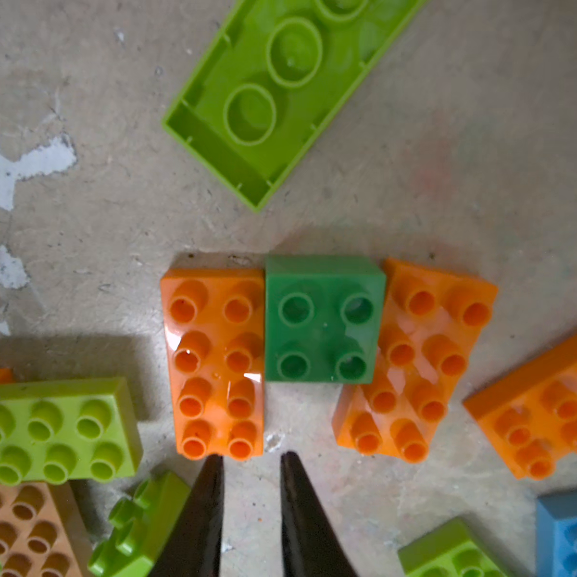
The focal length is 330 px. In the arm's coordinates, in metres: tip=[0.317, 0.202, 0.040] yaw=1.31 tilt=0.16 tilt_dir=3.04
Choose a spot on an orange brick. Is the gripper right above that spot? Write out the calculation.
Orange brick: pixel (216, 362)
Spot straight below the gripper: (252, 429)
Offset right in the image ~ -0.012 m
Offset up in the image ~ 0.024 m
Image right, in the arm's axes = (cos(yaw), sin(yaw)) = (cos(1.31), sin(1.31)) = (0.258, 0.966)
Image up, in the arm's axes = (-sin(yaw), cos(yaw)) = (-0.966, 0.258)
Move = offset right * image right + offset up * image up = -0.012 * (0.258, 0.966) + 0.024 * (-0.966, 0.258) = (-0.026, -0.005) m
New position = tip + move = (0.317, 0.202) + (-0.026, -0.005) = (0.291, 0.197) m
Distance to move = sqrt((-0.026)**2 + (-0.005)**2) = 0.026 m
Lined up (within 0.02 m)? 0.026 >= 0.02, so no
